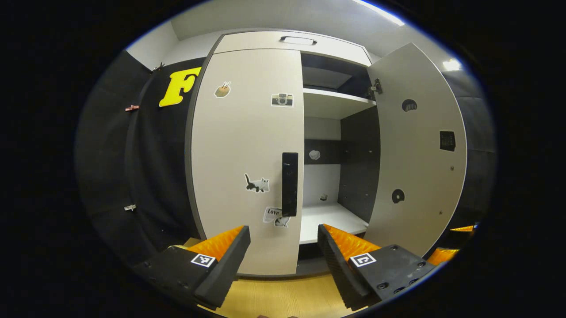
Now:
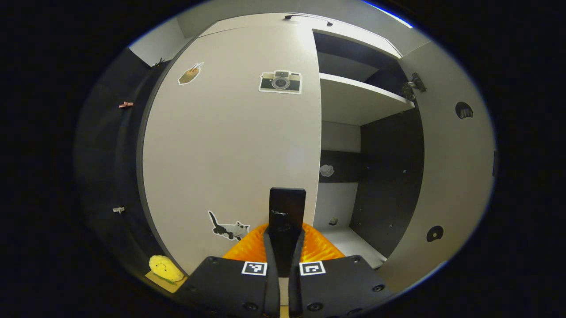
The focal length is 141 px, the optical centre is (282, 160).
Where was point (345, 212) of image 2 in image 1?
[333, 189]
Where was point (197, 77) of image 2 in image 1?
[229, 93]
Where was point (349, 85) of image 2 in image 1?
[325, 95]
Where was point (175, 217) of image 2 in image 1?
[218, 181]
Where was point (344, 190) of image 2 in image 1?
[330, 170]
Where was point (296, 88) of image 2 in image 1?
[290, 104]
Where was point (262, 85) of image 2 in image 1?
[272, 102]
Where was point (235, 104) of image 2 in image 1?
[258, 113]
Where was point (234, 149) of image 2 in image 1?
[259, 136]
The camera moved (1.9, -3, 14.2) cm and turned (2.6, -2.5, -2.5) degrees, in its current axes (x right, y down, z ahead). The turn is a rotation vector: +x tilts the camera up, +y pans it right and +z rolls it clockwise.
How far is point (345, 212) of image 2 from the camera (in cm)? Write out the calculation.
Same point in image 1: (333, 189)
Lens distortion: too large to triangulate
Depth ≈ 44.7 cm
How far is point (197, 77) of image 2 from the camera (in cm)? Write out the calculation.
Same point in image 1: (229, 93)
Lens distortion: too large to triangulate
Depth ≈ 13.7 cm
